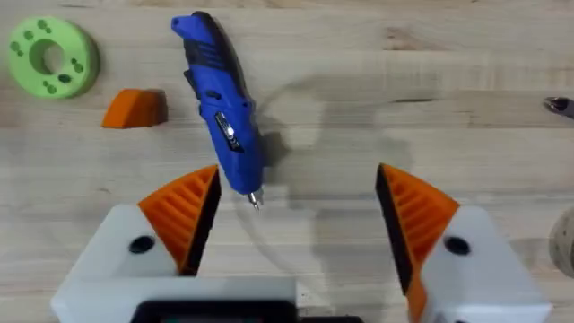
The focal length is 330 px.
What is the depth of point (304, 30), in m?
0.379
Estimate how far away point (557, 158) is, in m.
0.407
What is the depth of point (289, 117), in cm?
39.1
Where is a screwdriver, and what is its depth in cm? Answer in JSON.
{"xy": [222, 113], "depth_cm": 34.7}
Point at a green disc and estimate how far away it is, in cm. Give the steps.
Location: (52, 56)
Edge pixels: (54, 17), (54, 98)
Apparent size = 98 - 17 = 81 px
Physical size ≈ 8.5 cm
Distance from the camera = focal length * physical size / apparent size = 330 * 8.5 / 81 = 34.6 cm
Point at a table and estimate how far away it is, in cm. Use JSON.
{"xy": [430, 73], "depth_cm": 38.9}
